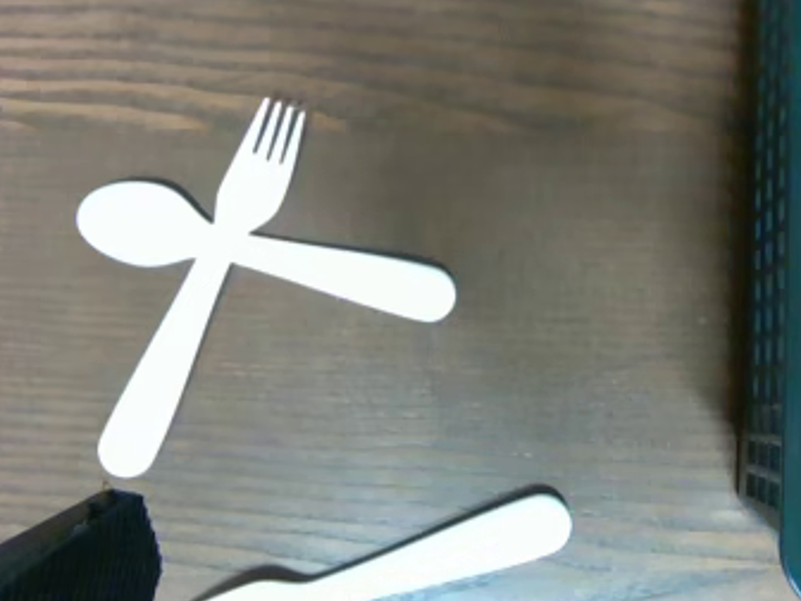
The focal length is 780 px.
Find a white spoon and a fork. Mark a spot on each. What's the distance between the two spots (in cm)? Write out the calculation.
White spoon: at (146, 227), depth ≈ 32.0 cm
Fork: at (251, 191), depth ≈ 32.5 cm
Offset in the image plane ≈ 4.5 cm
Depth offset = 32.5 - 32.0 = 0.5 cm
Straight-line distance = √(offset in the image plane² + depth offset²) = √(4.5² + 0.5²) = 4.5 cm
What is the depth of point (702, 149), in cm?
33.5
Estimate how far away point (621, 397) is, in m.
0.314
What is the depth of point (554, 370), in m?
0.315
